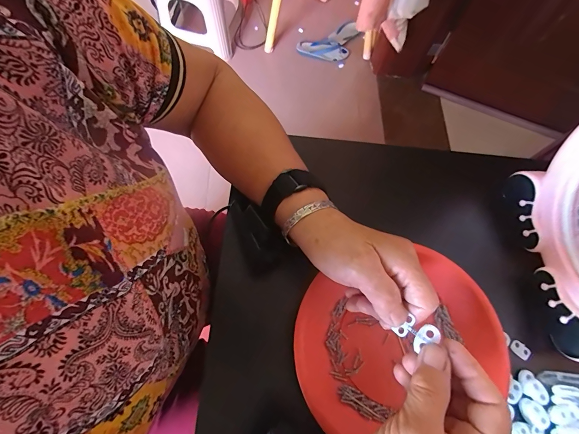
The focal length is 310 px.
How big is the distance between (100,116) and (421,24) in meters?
1.447

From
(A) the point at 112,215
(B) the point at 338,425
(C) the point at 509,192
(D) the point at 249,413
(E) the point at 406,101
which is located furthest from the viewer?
(E) the point at 406,101

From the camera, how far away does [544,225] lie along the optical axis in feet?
1.086

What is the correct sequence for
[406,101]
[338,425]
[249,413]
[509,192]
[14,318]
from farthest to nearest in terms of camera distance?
[406,101]
[509,192]
[249,413]
[338,425]
[14,318]

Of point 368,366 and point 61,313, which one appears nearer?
point 61,313

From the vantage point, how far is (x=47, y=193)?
183mm

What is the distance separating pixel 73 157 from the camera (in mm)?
205

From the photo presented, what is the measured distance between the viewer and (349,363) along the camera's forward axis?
0.982 ft

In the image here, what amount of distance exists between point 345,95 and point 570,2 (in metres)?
0.819

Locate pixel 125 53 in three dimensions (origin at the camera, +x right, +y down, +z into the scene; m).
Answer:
(-0.127, -0.127, 0.245)

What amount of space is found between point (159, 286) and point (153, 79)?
17.8 cm

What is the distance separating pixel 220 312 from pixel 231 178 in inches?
5.66

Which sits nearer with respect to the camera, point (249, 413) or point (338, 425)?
point (338, 425)

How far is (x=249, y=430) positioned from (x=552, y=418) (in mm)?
280

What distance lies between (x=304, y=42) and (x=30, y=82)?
1.484 meters

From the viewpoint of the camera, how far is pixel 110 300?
22.0cm

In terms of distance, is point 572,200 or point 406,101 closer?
point 572,200

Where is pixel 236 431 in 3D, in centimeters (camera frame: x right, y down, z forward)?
(-4.9, 19.8, 28.9)

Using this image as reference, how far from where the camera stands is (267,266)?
0.344 meters

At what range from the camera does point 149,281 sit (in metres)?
0.256

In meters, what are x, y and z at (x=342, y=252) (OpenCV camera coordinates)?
(0.039, 0.026, 0.229)

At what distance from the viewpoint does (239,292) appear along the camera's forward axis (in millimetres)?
342

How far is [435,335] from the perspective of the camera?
0.222 meters
